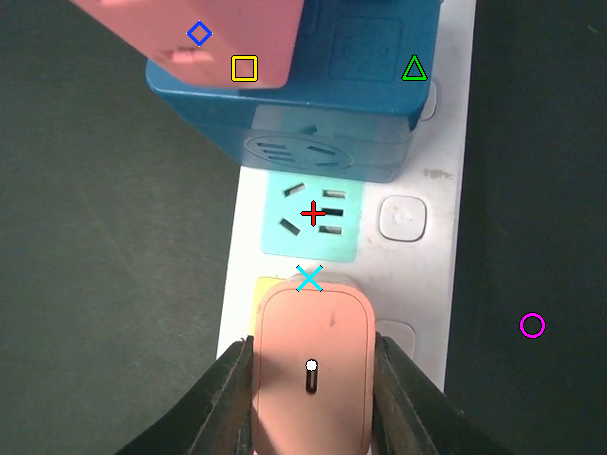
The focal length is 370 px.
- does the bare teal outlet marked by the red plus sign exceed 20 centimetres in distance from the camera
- no
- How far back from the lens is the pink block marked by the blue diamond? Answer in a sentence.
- Along the camera's viewing axis, the pink block marked by the blue diamond is 5.1 centimetres out.
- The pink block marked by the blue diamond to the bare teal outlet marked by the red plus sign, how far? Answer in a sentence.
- A straight line from the pink block marked by the blue diamond to the bare teal outlet marked by the red plus sign would be 8.6 centimetres long.
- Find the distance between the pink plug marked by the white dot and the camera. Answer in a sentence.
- Looking through the camera, the pink plug marked by the white dot is about 8.3 centimetres away.
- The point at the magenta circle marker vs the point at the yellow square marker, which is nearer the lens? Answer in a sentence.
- Weighing the point at the magenta circle marker against the point at the yellow square marker for camera distance, the nearer is the point at the yellow square marker.
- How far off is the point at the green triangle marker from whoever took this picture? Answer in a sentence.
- Seen from the camera, the point at the green triangle marker lies at a depth of 7.1 centimetres.
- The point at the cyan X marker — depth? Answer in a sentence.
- The point at the cyan X marker is at a depth of 12.6 centimetres.
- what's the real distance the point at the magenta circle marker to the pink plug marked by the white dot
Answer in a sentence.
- The distance from the point at the magenta circle marker to the pink plug marked by the white dot is 10.6 centimetres.
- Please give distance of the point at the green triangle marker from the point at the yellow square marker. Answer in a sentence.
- Measured in 3D, the distance from the point at the green triangle marker to the point at the yellow square marker is 3.3 centimetres.
